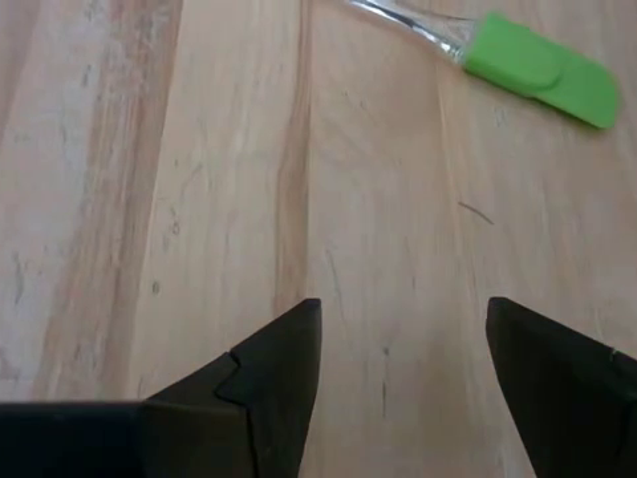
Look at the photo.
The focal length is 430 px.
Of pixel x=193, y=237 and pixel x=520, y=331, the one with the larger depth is pixel x=193, y=237.
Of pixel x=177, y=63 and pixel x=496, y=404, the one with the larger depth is pixel x=177, y=63.
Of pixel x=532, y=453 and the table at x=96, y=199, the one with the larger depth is the table at x=96, y=199.
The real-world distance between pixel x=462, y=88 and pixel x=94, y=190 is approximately 13.0 cm.
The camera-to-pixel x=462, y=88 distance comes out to 15.7 cm.
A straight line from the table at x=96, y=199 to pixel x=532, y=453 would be 13.4 cm long.
